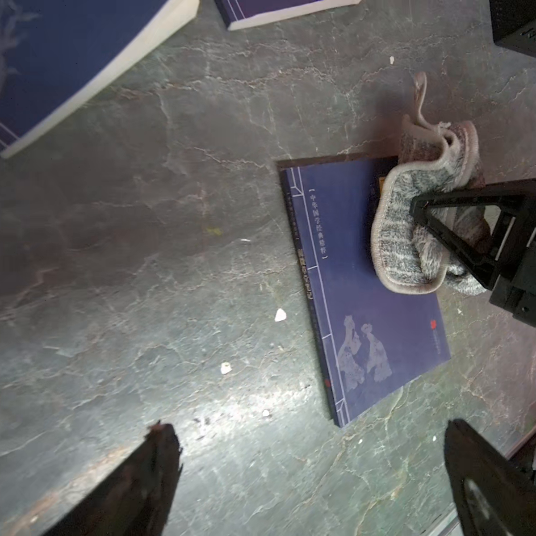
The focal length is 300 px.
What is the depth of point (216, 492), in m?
0.19
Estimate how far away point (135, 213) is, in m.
0.17
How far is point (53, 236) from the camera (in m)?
0.15
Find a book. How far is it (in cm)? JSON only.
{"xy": [370, 302], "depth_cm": 24.9}
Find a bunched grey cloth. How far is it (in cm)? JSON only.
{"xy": [397, 237], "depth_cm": 23.3}
